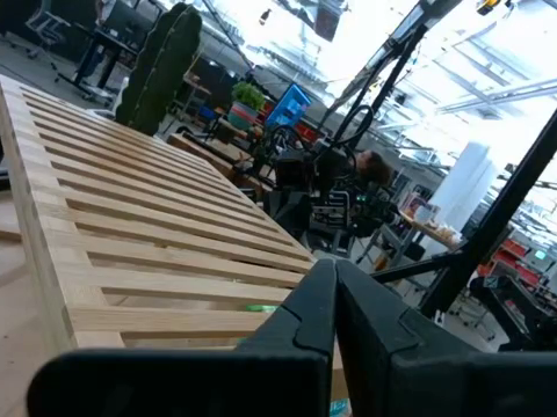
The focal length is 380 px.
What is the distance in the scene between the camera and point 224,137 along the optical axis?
7.338 ft

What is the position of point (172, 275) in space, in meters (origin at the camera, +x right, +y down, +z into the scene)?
(-0.056, 0.035, 0.203)

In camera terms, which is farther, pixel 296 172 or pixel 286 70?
pixel 286 70

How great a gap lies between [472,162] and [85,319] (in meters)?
4.794

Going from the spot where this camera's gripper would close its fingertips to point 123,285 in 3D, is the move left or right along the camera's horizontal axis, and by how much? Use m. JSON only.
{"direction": "left", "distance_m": 0.080}

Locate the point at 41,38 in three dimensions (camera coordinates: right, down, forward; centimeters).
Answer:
(-303.0, -217.7, 499.2)

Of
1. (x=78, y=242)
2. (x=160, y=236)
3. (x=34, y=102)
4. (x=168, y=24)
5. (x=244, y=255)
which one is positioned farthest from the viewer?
(x=168, y=24)

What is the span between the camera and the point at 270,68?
4.684 metres

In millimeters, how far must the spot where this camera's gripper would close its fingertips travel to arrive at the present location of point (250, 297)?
106

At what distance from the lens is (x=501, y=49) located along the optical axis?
3.326m

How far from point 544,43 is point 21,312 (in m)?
3.796

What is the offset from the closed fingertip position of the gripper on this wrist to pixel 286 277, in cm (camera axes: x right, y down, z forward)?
(-1.2, 2.7, 14.6)

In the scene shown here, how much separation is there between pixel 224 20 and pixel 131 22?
1.117 metres

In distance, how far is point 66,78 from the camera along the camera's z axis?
5.007 m

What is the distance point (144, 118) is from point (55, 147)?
34.5 centimetres

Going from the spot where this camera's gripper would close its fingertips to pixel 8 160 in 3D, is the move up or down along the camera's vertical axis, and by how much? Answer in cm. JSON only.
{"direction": "up", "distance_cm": 5.0}

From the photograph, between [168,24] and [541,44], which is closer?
[168,24]

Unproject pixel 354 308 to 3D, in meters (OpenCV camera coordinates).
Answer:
(0.016, 0.021, 0.078)

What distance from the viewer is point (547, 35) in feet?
9.221

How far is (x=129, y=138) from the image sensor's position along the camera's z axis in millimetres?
432

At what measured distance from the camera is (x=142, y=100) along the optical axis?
0.580m

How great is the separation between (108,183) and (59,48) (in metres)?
5.887

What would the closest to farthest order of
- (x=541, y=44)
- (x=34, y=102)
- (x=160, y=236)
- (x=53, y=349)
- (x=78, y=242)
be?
(x=53, y=349), (x=78, y=242), (x=160, y=236), (x=34, y=102), (x=541, y=44)

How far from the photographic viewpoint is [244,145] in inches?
88.36

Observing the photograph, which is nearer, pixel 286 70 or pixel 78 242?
pixel 78 242

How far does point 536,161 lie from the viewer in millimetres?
680

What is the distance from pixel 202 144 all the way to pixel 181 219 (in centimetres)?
162.5
